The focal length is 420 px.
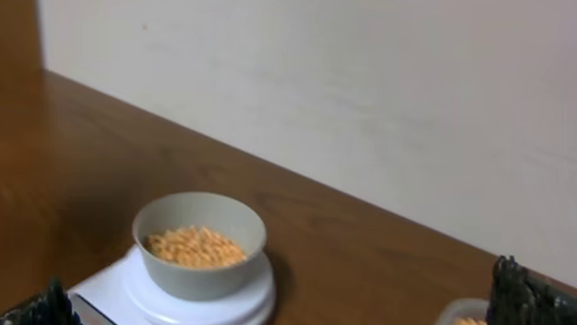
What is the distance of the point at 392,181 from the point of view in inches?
24.49

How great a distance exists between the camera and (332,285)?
1.514ft

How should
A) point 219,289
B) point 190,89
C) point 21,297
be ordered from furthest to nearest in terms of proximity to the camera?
1. point 190,89
2. point 21,297
3. point 219,289

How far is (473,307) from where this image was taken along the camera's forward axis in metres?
0.360

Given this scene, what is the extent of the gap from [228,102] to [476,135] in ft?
1.314

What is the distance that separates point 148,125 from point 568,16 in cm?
66.6

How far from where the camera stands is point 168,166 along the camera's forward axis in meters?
0.653

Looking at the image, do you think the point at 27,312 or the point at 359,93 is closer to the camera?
the point at 27,312

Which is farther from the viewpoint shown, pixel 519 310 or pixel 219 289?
pixel 219 289

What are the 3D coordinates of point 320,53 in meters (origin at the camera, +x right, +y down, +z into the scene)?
(0.047, -0.160, 0.618)

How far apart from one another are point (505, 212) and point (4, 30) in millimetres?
1045

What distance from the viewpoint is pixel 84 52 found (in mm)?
896

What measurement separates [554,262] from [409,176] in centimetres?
21.0

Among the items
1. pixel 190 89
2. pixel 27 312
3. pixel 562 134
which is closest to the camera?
pixel 27 312

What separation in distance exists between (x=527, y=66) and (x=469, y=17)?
8.8 centimetres

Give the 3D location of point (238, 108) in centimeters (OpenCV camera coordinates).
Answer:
(-8.8, -9.3, 72.4)

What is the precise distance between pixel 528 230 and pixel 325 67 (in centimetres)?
35.1

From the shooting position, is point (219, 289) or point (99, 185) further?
point (99, 185)

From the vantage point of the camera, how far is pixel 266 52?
663 mm

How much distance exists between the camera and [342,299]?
0.445 metres

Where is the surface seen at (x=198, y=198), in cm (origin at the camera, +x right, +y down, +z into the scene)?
(-9.4, 3.8, 43.0)

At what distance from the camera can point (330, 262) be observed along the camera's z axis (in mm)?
499

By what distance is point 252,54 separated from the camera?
678 millimetres
